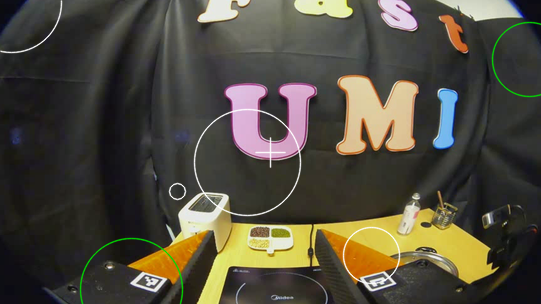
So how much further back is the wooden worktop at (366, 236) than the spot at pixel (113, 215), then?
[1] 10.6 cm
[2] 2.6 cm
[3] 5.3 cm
1
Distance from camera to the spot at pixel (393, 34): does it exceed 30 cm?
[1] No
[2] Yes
2
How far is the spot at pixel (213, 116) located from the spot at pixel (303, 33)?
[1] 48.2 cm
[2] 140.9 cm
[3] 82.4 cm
1
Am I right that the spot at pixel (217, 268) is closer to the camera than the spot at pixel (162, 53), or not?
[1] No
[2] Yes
2
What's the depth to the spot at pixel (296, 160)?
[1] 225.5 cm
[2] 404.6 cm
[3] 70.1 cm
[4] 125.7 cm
3
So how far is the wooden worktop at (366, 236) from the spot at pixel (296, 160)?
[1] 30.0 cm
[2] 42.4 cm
2
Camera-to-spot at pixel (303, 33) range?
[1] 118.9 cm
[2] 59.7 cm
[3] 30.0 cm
2
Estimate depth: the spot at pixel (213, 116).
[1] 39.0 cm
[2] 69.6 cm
2
